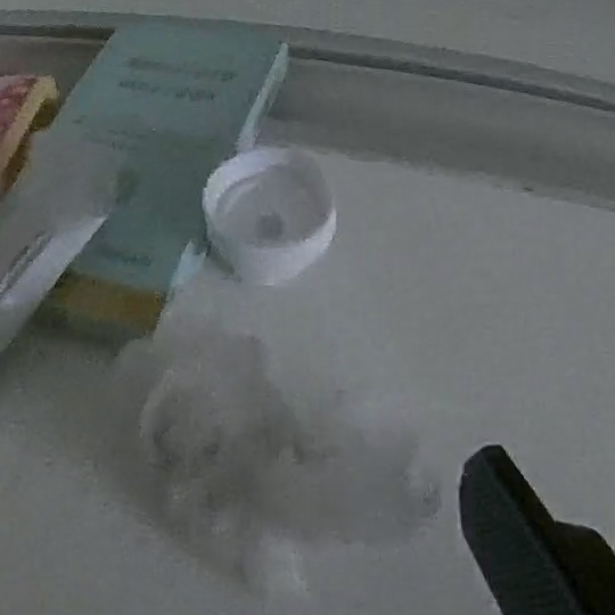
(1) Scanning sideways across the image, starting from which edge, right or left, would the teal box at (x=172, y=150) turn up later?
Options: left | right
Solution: right
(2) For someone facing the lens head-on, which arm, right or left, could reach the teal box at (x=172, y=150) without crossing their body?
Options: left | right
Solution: right
